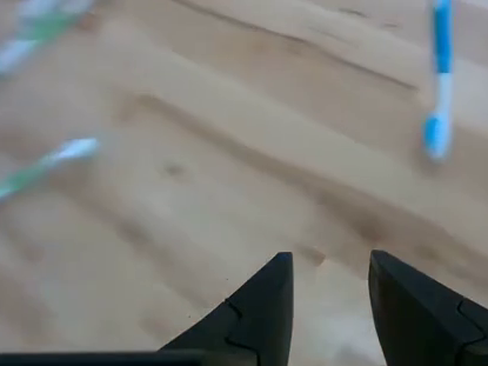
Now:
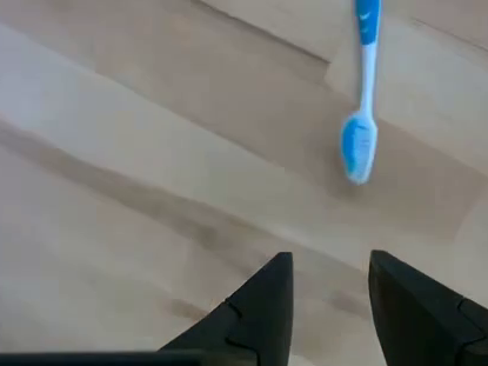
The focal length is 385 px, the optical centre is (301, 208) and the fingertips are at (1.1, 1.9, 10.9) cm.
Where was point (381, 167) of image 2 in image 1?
[456, 151]
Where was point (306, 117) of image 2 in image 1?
[400, 121]
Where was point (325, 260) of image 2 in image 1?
[414, 220]
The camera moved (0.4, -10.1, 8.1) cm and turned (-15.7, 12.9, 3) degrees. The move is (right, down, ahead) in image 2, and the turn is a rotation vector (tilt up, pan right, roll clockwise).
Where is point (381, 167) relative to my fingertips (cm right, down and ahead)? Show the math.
Match in image 1: (456, 151)
Lens distortion: small
Without the rotation = (456, 151) rotated by (15.7, -12.9, -3) degrees = (364, 37)
Shift in y = 37 - 167 = -130 px
Pixels from centre = 37 - 208 = -171 px
Depth = (focal length · move down - pixels from centre · move ahead) / shift = (385 · (-10.1) - (-171) · 8.1) / (-130) = (-3888.5 - (-1385.1)) / (-130) = -2503.4 / (-130) = 19.3 cm
Right of the camera = (x - centre x) · depth / focal length = (381 - 301) · 19.3 / 385 = 4.0 cm
Down from the camera = (y - centre y) · depth / focal length = (167 - 208) · 19.3 / 385 = -2.1 cm
From the fingertips = (right, down, depth) - fingertips = (4.0, -2.1, 19.3) - (1.1, 1.9, 10.9) = (2.9, -4.0, 8.4) cm
Between the fingers? no
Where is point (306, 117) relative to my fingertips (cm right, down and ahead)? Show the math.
Match in image 1: (400, 121)
Lens distortion: small
Without the rotation = (400, 121) rotated by (15.7, -12.9, -3) degrees = (309, 1)
Shift in y = 1 - 117 = -116 px
Pixels from centre = 1 - 208 = -207 px
Depth = (focal length · move down - pixels from centre · move ahead) / shift = (385 · (-10.1) - (-207) · 8.1) / (-116) = (-3888.5 - (-1676.7)) / (-116) = -2211.8 / (-116) = 19.1 cm
Right of the camera = (x - centre x) · depth / focal length = (306 - 301) · 19.1 / 385 = 0.2 cm
Down from the camera = (y - centre y) · depth / focal length = (117 - 208) · 19.1 / 385 = -4.5 cm
From the fingertips = (right, down, depth) - fingertips = (0.2, -4.5, 19.1) - (1.1, 1.9, 10.9) = (-0.9, -6.4, 8.2) cm
Between the fingers? no
